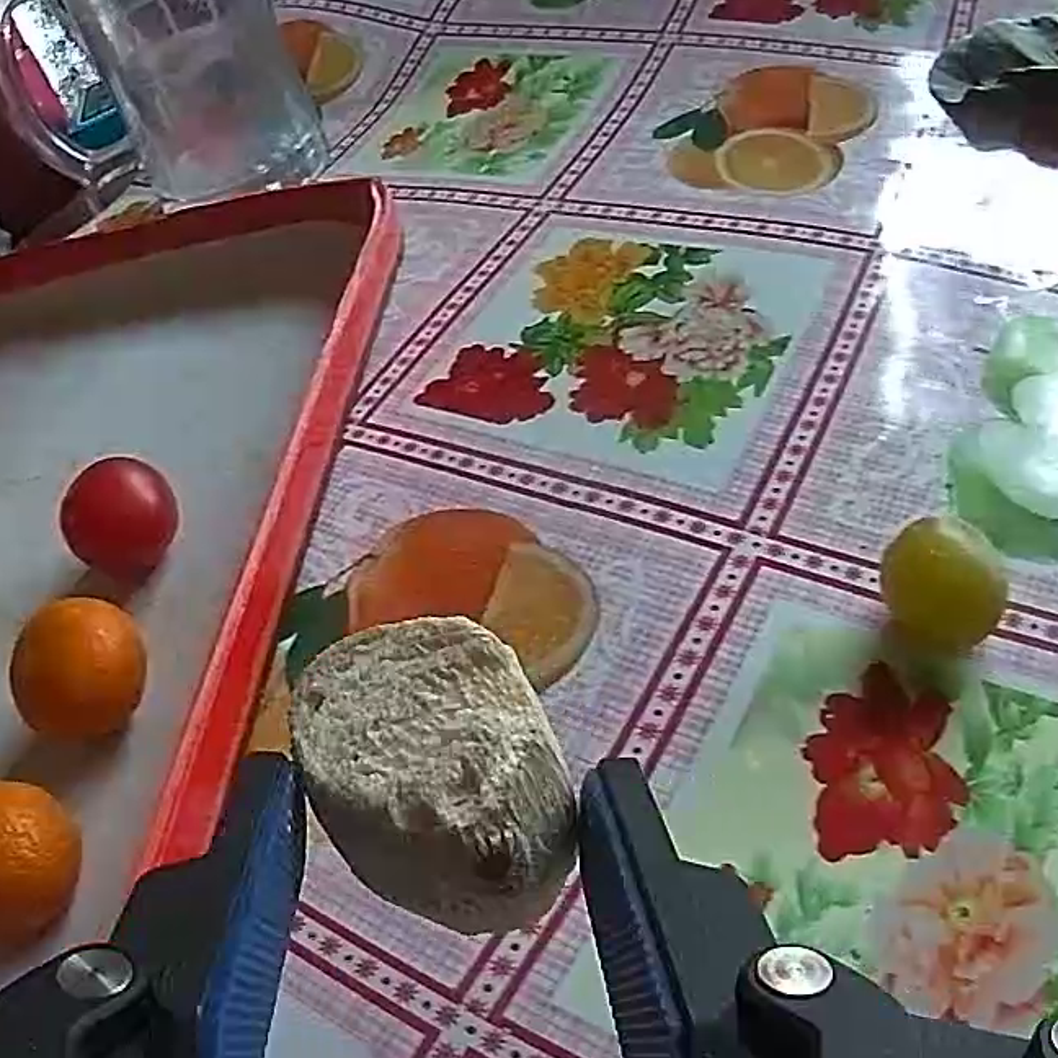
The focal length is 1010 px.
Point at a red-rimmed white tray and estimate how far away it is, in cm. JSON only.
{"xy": [204, 338], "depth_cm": 34.4}
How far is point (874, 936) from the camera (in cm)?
15.6
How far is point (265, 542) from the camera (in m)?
0.225
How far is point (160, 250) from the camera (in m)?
0.368
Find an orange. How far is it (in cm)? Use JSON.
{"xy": [77, 663], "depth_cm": 21.6}
